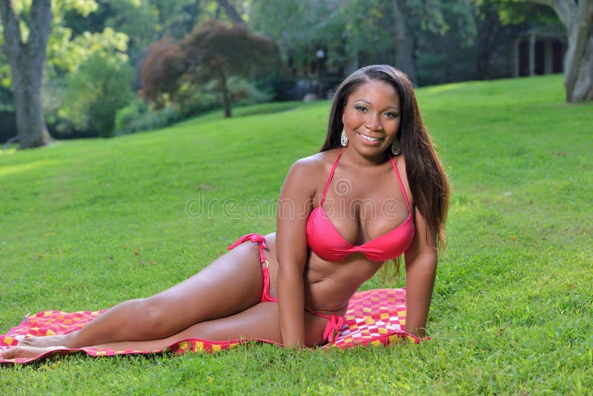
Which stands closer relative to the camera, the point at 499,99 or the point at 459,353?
the point at 459,353

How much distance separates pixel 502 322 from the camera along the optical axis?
11.4 feet

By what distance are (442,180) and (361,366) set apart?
1098mm

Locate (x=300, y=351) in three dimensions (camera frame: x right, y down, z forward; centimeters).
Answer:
(2, 80, 322)

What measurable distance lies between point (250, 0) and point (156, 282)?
28938 mm

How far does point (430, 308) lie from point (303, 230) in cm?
125

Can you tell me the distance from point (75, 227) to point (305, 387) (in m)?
5.54

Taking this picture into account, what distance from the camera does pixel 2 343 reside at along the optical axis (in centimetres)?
384

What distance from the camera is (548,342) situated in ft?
10.0

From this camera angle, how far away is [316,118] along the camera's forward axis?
14.5 meters

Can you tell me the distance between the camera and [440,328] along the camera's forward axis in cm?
356

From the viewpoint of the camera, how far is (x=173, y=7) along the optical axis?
1729 inches

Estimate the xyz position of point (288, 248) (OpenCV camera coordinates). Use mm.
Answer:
(-41, 270, 3271)

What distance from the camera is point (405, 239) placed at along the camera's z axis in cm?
328

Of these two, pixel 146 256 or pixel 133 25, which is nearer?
pixel 146 256

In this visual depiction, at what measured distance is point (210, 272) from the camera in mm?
3574

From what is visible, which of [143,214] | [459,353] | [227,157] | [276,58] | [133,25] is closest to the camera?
[459,353]

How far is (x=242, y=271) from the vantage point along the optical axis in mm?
3576

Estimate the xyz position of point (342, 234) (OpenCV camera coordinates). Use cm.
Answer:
(25, 20, 327)

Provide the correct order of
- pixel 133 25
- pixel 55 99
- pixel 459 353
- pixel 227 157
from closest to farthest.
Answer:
pixel 459 353 < pixel 227 157 < pixel 55 99 < pixel 133 25

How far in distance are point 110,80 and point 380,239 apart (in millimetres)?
23903

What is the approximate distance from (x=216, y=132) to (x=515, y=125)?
6580 mm

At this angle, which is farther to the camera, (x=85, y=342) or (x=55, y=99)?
(x=55, y=99)
